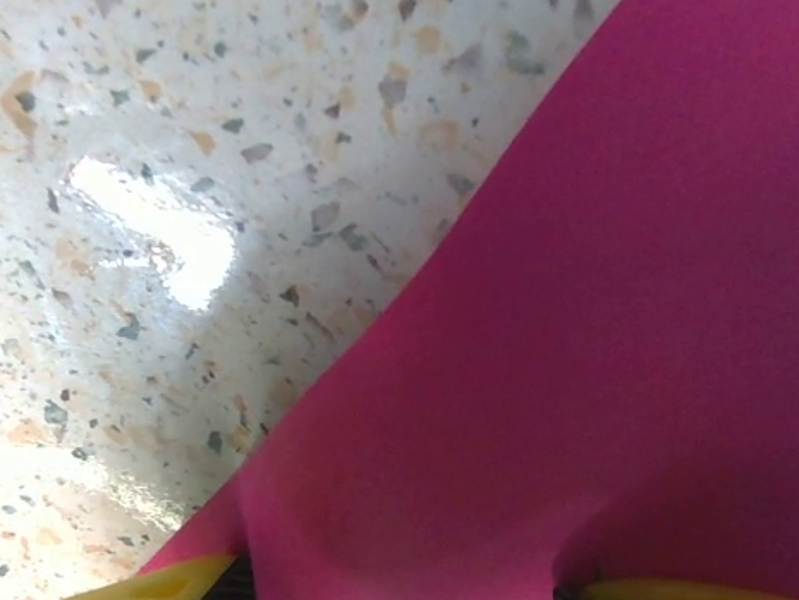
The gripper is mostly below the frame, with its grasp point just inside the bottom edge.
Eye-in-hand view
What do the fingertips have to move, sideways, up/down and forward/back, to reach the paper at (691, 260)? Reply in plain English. To bring the fingertips to the paper at (691, 260), the gripper must move 0.026 m to the right, 0.049 m up and 0.005 m back.
